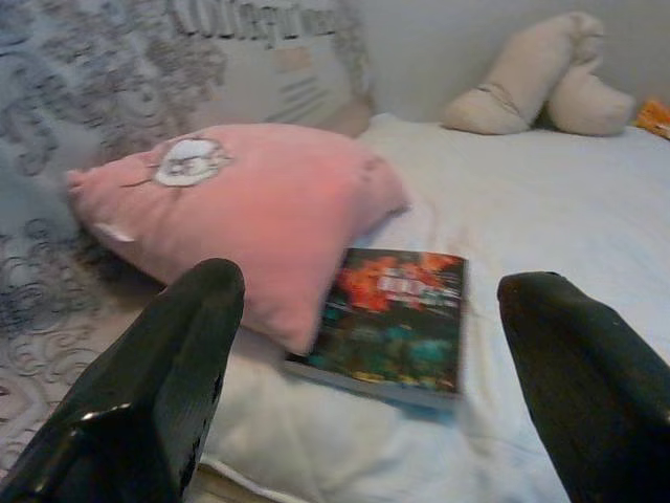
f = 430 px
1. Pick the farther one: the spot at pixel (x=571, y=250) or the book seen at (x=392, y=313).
The spot at pixel (x=571, y=250).
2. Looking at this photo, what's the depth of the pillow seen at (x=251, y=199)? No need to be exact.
Approx. 41 centimeters.
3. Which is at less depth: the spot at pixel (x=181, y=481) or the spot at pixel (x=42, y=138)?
The spot at pixel (x=181, y=481).
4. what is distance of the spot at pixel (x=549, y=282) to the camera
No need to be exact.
Approx. 9 centimeters.
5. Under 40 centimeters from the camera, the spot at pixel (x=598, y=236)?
No.
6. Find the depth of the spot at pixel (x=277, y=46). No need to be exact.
Approx. 82 centimeters.
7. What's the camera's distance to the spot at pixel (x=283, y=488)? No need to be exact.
Approx. 36 centimeters.
